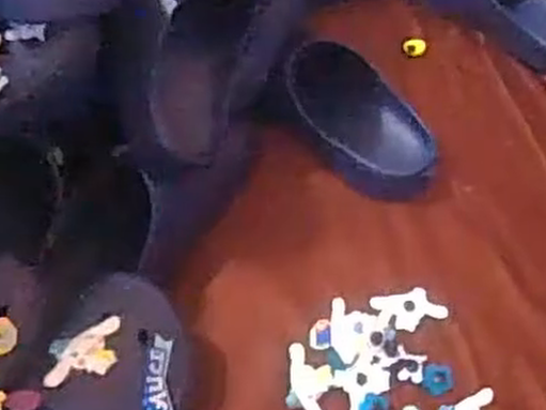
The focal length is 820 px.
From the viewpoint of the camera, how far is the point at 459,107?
854 millimetres

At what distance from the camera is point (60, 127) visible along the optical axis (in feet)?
2.086

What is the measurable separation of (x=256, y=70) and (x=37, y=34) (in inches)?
8.18

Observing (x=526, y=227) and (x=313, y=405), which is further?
(x=526, y=227)

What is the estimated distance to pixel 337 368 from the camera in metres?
0.670

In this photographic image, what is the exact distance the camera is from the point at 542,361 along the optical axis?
66.3 cm

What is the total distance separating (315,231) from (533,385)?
0.770ft

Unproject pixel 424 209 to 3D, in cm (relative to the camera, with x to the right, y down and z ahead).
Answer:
(14.5, 0.4, 76.8)

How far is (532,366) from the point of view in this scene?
2.170 feet

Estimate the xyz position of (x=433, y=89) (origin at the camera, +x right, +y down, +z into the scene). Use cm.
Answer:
(17.5, -12.6, 87.3)

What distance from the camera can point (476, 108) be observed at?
2.783 ft

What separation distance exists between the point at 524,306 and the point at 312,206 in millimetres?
212

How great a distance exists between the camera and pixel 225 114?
0.737 meters

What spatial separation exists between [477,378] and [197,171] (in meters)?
0.292

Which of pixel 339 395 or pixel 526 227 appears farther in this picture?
pixel 526 227

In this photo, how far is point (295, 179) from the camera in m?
0.770

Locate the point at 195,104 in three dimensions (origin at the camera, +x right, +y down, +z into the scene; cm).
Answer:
(-6.3, -8.6, 70.9)

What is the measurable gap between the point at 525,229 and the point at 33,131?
425 millimetres

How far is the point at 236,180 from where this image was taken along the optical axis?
2.480 feet

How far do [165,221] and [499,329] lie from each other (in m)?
0.295
